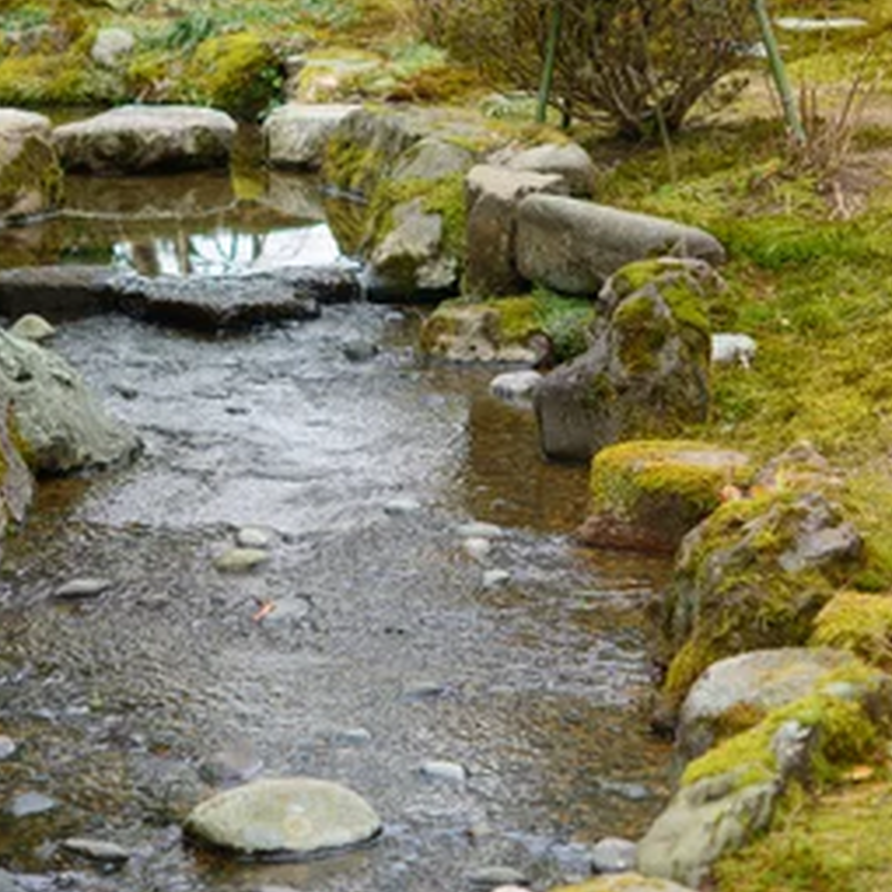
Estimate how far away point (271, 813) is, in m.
4.129
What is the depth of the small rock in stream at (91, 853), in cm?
410.9
